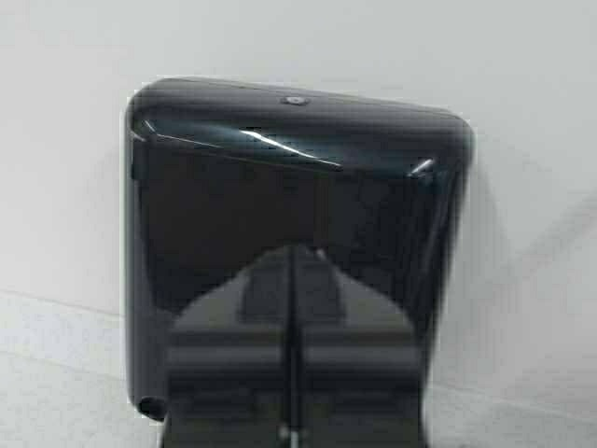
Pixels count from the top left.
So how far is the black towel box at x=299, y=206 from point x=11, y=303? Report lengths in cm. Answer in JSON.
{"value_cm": 52.3}
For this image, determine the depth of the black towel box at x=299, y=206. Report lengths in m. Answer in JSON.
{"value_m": 0.501}
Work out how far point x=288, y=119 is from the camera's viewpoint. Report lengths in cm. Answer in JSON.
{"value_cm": 50.1}
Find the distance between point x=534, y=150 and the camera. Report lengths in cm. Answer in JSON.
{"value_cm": 60.8}
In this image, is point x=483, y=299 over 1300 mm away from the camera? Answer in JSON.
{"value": false}
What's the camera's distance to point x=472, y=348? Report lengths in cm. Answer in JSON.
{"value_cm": 69.5}
